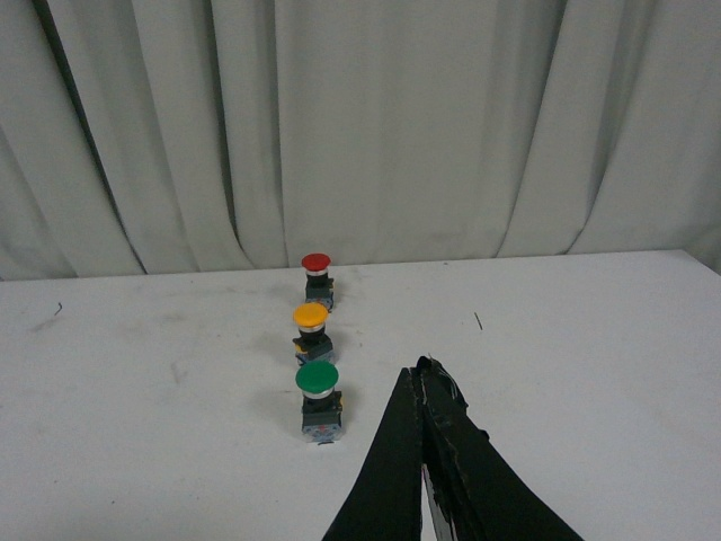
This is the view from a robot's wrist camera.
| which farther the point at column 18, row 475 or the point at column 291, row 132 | point at column 291, row 132 |
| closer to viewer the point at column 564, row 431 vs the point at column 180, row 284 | point at column 564, row 431 |
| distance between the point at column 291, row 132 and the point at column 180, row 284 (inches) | 11.8 |
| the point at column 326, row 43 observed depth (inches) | 20.3 |
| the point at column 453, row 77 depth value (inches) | 21.7 |
